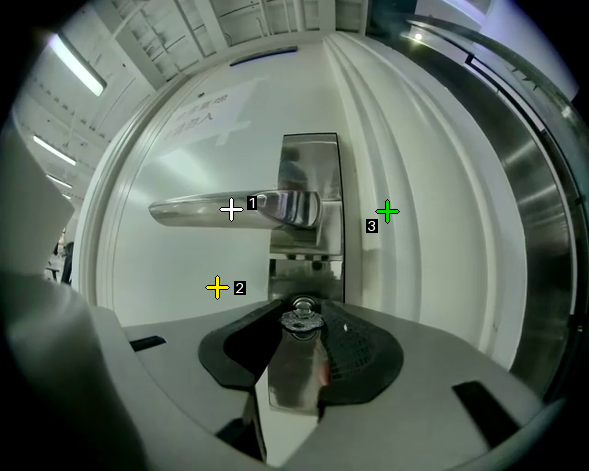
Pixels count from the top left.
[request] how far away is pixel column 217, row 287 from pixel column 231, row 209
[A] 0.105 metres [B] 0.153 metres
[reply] A
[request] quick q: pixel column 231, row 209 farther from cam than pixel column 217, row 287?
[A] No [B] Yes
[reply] A
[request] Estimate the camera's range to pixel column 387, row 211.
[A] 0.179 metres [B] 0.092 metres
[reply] B
